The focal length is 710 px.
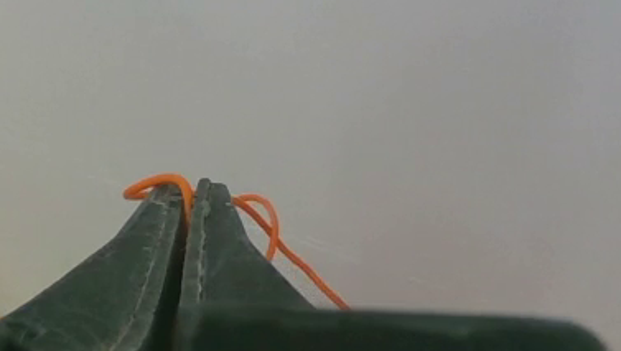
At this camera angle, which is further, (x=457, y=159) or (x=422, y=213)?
(x=422, y=213)

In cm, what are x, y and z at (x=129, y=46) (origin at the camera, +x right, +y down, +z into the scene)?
(-10.2, -7.2, 38.3)

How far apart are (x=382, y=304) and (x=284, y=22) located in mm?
194

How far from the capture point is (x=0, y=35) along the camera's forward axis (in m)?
0.413

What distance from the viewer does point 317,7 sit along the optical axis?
32.9cm

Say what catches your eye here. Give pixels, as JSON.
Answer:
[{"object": "orange cable", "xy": [269, 223]}]

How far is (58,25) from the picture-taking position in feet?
1.285

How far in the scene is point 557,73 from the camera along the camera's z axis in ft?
1.029

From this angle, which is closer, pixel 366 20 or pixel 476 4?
pixel 476 4

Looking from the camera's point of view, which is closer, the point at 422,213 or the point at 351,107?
the point at 351,107

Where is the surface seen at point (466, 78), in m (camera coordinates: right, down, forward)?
(0.069, -0.044, 0.329)

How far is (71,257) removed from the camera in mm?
547

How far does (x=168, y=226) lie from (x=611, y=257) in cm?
30.5

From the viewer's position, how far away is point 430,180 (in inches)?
14.70

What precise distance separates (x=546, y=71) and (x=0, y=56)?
318mm

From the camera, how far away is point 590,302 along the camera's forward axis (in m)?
0.390

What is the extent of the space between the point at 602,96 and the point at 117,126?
267mm

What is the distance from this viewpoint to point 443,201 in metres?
0.380
